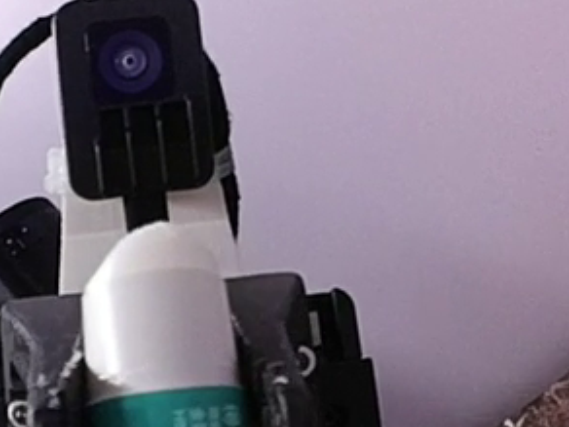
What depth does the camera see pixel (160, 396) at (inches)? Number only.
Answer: 3.1
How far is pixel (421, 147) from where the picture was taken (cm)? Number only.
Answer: 62.0
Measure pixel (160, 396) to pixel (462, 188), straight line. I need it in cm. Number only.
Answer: 58.2
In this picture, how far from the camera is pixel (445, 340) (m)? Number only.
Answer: 0.646
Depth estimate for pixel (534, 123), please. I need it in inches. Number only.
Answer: 24.6
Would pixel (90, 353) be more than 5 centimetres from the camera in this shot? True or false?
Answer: True
